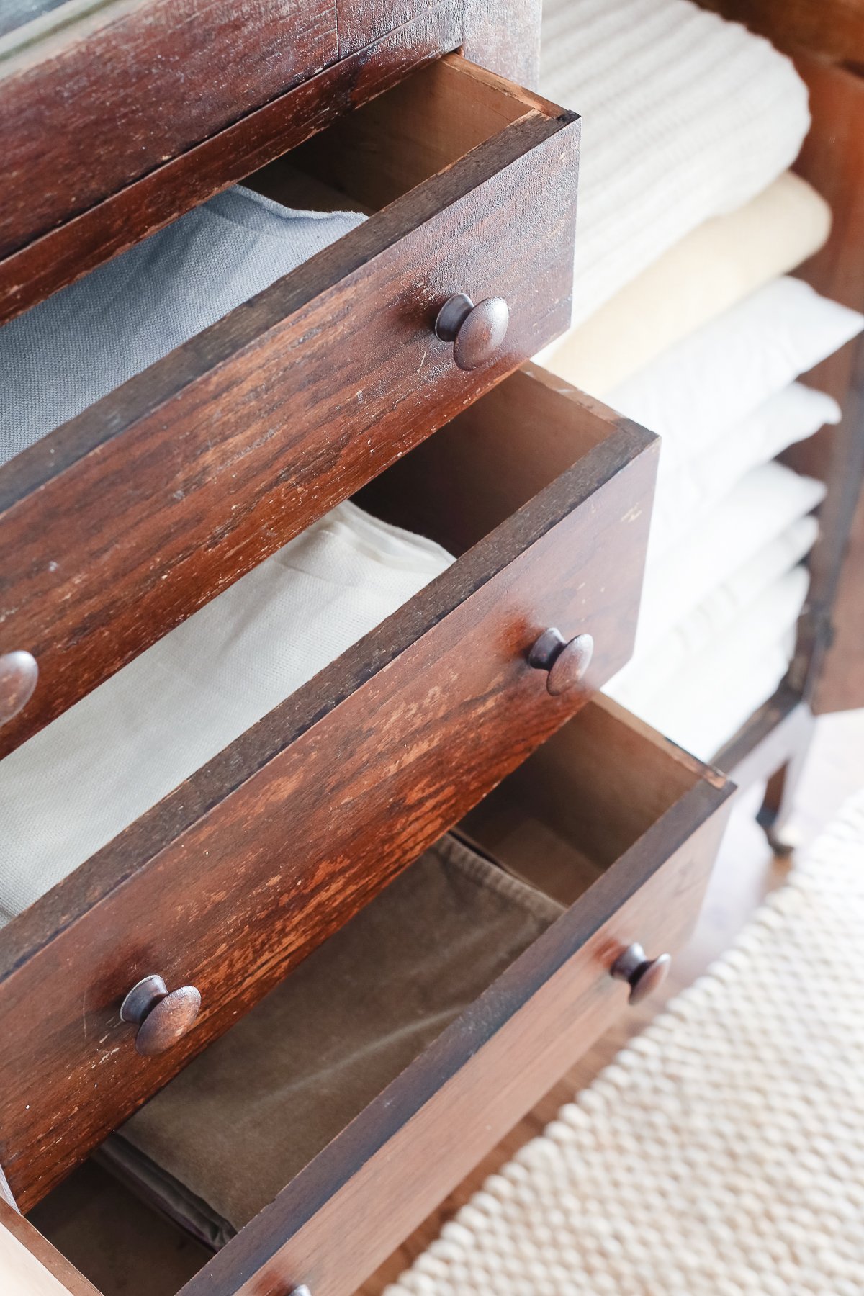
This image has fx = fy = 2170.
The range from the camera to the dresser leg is 1.94 m.
